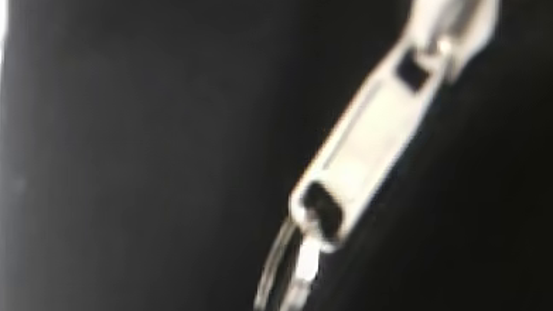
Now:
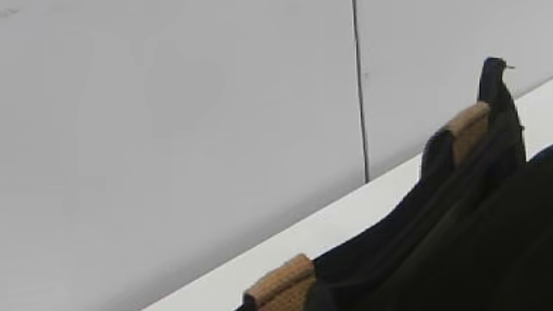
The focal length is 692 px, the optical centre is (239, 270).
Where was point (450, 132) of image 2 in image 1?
out of view
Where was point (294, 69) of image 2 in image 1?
out of view
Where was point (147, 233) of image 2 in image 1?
out of view
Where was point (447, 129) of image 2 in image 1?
out of view
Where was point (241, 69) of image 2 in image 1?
out of view
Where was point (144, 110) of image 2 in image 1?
out of view
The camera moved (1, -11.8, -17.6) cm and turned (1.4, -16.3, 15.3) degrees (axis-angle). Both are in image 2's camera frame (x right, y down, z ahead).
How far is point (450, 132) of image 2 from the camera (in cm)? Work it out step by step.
In image 1: out of view, so can't triangulate
Depth ≈ 32.9 cm
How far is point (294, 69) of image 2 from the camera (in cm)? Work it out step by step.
In image 1: out of view, so can't triangulate
Depth ≈ 63.3 cm
